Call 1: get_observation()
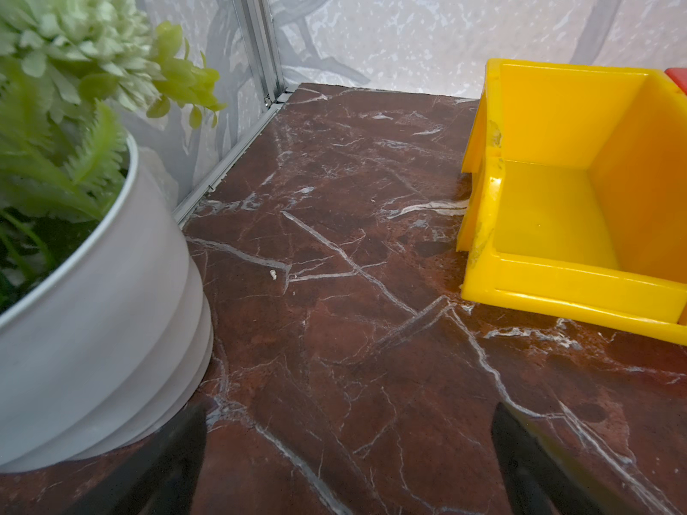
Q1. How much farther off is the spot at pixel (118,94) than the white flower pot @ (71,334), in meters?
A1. The gap is 0.030m.

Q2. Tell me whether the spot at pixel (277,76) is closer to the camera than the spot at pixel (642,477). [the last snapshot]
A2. no

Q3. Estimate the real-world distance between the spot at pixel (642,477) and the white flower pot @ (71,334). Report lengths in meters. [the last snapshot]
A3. Roughly 0.237m.

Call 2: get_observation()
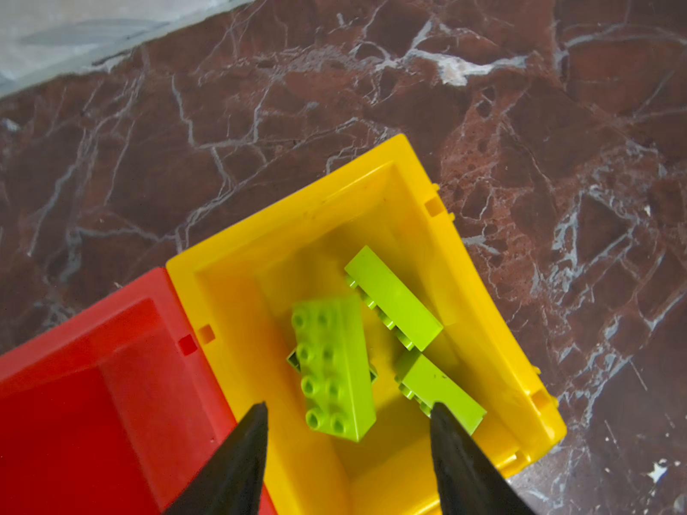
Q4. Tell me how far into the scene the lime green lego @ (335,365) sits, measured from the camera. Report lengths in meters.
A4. About 0.154m.

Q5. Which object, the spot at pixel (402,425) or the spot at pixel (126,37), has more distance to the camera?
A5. I'd go with the spot at pixel (126,37).

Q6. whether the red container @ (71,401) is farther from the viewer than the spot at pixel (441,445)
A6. yes

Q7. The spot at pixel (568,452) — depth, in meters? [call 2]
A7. Estimated at 0.193m.

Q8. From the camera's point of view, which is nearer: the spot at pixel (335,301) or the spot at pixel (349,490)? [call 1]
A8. The spot at pixel (349,490), it seems.

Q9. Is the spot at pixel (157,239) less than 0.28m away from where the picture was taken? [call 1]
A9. yes

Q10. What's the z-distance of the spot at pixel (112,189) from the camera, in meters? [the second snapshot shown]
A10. It's about 0.212m away.

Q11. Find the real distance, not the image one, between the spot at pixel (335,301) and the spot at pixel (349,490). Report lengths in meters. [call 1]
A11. Estimated: 0.098m.

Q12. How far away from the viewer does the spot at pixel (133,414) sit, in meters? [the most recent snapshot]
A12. It's roughly 0.200m from the lens.

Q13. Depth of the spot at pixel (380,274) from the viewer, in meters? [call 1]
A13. Around 0.211m.

